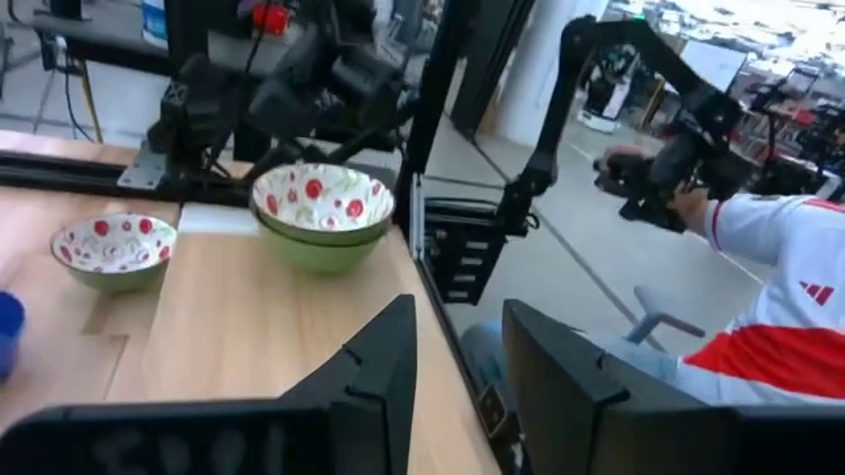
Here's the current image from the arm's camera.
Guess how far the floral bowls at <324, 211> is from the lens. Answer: Relative to the camera, the floral bowls at <324, 211> sits at a depth of 0.400 m.
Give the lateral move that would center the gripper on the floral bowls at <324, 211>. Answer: Compared with the fingertips, the floral bowls at <324, 211> sits off to the side by 0.106 m to the left.
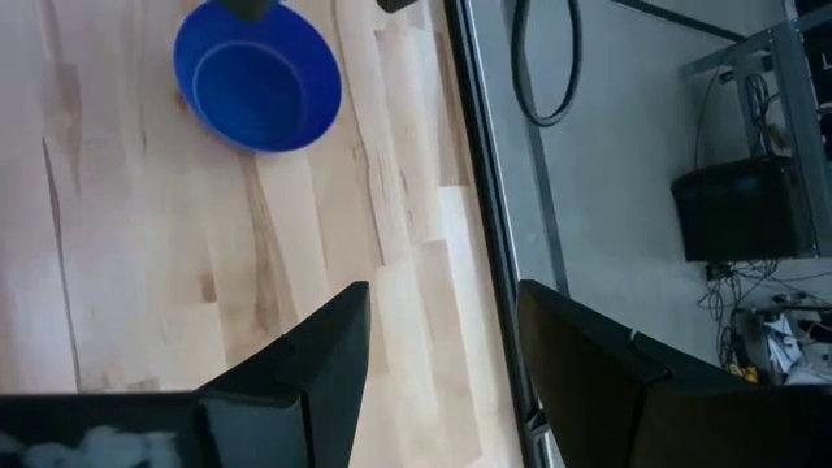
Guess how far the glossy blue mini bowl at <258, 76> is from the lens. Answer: Relative to the camera, the glossy blue mini bowl at <258, 76> sits at a depth of 0.352 m.
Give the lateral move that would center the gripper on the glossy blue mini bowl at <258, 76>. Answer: Compared with the fingertips, the glossy blue mini bowl at <258, 76> sits off to the side by 0.143 m to the left.
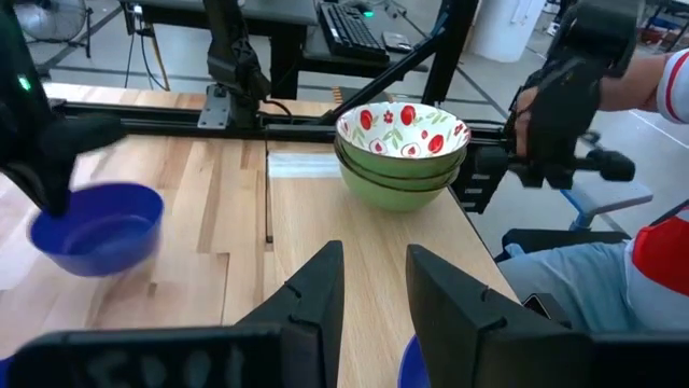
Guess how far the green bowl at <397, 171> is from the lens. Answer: Relative to the camera, the green bowl at <397, 171> sits at a depth of 0.277 m.
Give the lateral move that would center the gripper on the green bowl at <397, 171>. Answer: Compared with the fingertips, the green bowl at <397, 171> sits off to the side by 0.029 m to the right.
